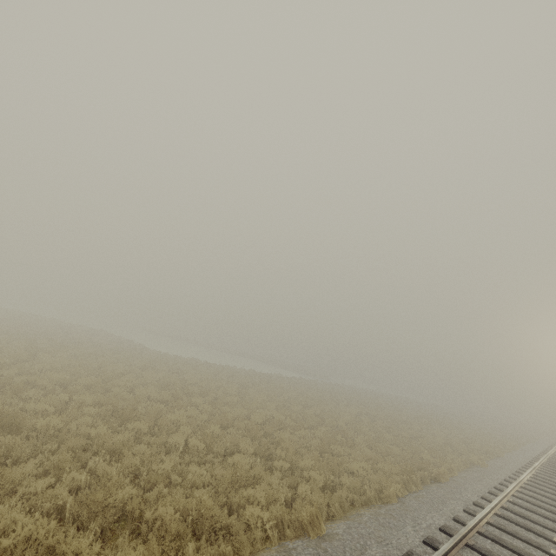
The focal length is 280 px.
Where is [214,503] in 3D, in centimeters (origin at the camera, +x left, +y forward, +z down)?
(143, 623, 505)

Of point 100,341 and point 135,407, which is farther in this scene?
point 100,341

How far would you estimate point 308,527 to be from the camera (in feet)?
19.2

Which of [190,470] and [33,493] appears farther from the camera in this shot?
[190,470]

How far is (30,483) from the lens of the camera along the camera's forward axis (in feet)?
18.6

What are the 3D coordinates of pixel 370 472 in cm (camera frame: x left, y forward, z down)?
(-343, 1030, 719)

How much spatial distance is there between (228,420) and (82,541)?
26.9 feet

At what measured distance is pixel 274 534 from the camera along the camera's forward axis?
18.6ft

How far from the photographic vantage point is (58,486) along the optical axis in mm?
5945

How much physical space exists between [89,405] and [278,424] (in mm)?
8163

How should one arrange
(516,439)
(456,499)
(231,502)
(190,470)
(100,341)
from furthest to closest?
1. (516,439)
2. (100,341)
3. (456,499)
4. (190,470)
5. (231,502)

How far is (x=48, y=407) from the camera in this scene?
29.0ft

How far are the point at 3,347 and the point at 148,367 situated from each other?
799cm

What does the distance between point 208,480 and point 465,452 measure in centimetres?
1710

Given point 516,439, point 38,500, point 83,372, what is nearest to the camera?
point 38,500

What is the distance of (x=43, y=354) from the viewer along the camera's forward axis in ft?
52.2

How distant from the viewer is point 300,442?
1169cm

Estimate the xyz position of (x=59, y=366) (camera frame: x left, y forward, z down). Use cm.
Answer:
(1184, 1507, 478)

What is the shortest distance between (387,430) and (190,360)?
20.1m

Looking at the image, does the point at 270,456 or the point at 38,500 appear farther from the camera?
the point at 270,456

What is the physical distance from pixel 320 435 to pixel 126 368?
1332cm

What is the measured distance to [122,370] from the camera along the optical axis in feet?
55.2
